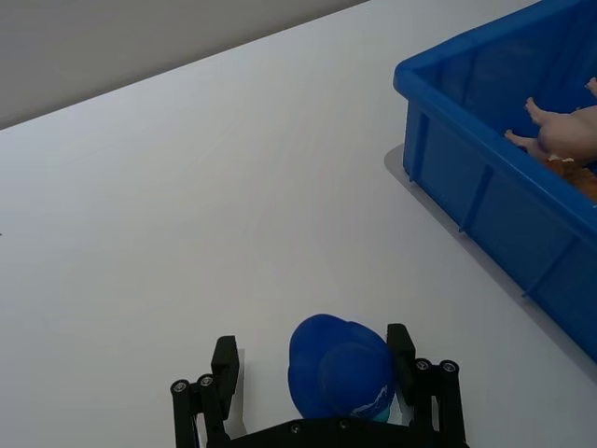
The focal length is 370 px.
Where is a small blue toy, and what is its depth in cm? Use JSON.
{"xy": [340, 373], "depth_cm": 13.6}
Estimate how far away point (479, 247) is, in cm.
20.3
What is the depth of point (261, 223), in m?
0.23
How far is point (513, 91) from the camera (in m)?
0.23
